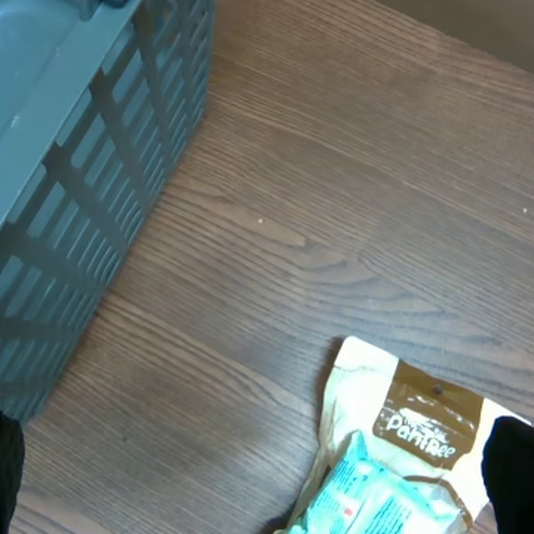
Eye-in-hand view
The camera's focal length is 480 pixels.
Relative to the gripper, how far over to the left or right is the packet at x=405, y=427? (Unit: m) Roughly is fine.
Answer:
0.12 right
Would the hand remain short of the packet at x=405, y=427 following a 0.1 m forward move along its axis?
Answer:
Yes
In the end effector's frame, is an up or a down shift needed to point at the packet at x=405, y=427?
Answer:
down
